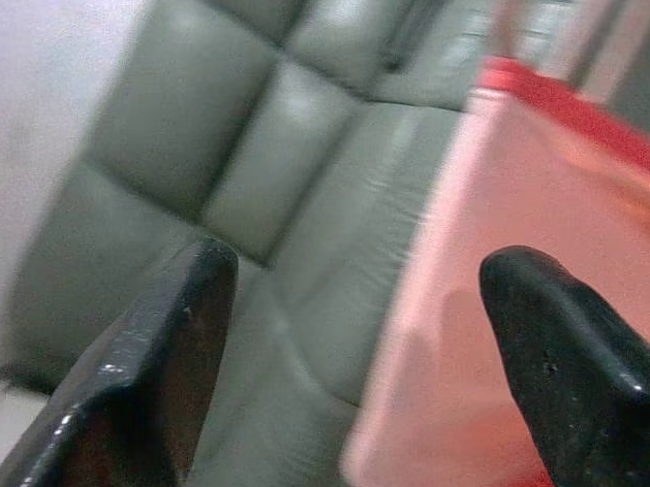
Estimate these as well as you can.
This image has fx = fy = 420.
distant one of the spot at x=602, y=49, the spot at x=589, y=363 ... The spot at x=602, y=49.
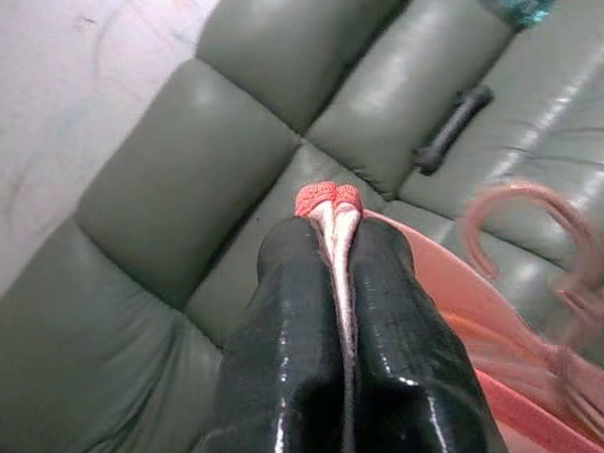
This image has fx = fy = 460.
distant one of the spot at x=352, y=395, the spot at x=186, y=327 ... The spot at x=186, y=327.
